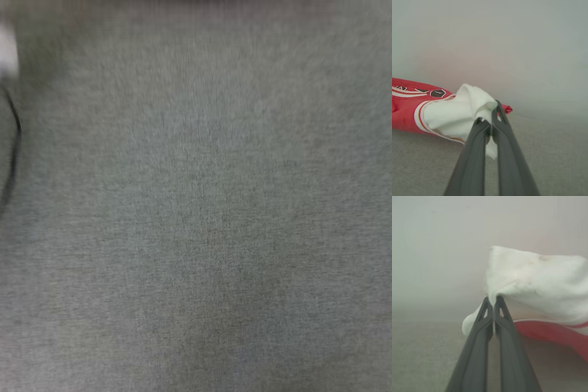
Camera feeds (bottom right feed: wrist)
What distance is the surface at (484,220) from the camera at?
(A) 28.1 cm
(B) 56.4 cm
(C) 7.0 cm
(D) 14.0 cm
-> A
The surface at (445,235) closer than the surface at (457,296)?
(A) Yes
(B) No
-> A
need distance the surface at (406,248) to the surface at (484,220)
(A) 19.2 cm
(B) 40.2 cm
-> A
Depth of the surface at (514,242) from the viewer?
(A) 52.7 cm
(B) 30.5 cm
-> B
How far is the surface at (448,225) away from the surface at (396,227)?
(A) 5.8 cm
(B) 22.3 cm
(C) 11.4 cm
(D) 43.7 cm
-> C
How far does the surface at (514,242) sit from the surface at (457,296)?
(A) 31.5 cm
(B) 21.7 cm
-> B
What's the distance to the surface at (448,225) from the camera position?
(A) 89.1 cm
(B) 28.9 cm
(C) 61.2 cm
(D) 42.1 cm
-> B
